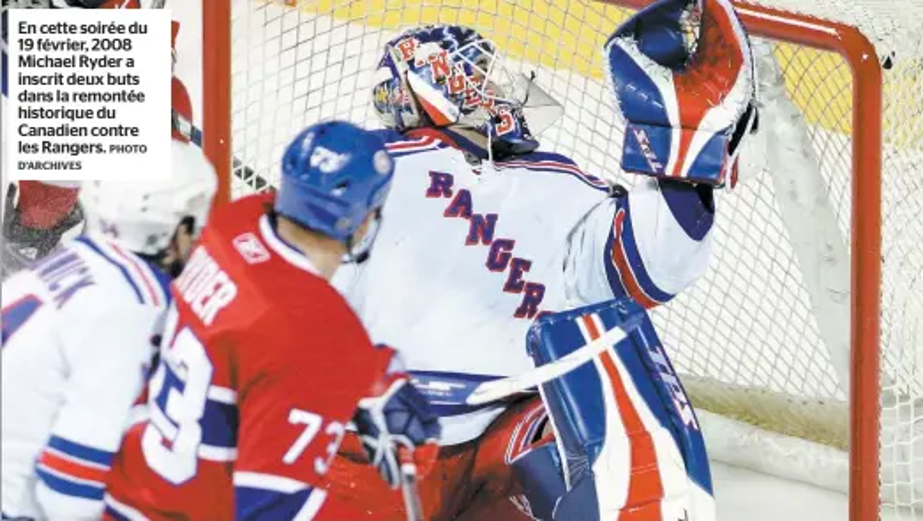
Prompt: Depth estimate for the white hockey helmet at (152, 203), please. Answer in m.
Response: around 4.40 metres

